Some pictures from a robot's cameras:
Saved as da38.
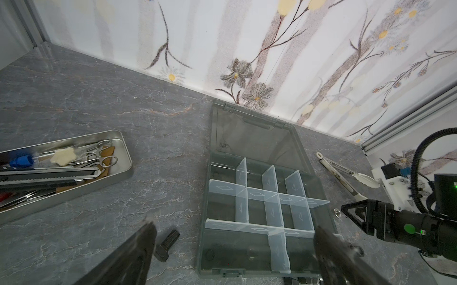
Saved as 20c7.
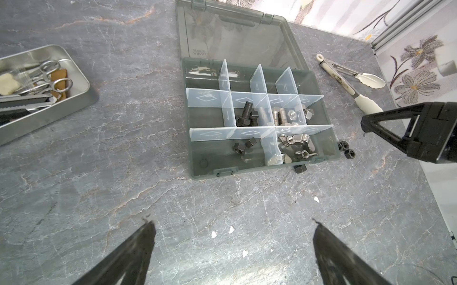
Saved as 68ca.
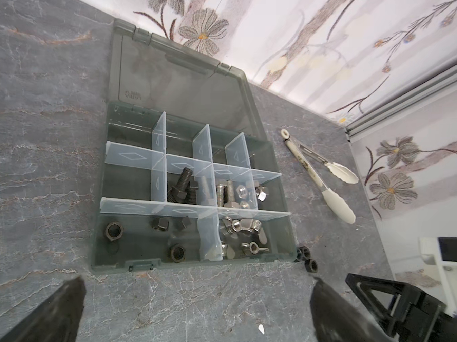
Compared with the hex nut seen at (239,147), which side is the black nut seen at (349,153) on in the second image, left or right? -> right
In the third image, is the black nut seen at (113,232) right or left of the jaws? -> left
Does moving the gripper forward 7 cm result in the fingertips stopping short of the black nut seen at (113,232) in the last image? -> yes
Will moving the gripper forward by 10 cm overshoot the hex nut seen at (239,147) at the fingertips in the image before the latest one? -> no
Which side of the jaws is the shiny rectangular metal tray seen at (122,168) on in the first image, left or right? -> left
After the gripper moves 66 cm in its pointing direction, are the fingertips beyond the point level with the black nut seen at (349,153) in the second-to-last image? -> yes
